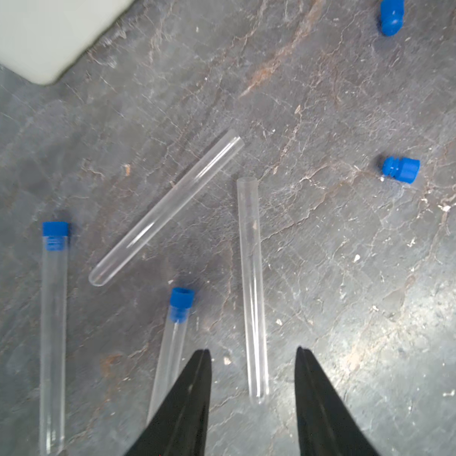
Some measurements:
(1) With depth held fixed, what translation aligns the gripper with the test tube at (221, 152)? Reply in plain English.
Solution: 21 millimeters to the left and 46 millimeters up to line up with the test tube at (221, 152).
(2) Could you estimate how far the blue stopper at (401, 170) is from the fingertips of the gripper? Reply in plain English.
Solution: It measures 154 millimeters.
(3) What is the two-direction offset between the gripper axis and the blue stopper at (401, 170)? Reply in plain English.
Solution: To center the blue stopper at (401, 170) on the tool axis, the gripper moves 103 millimeters to the right and 39 millimeters up.
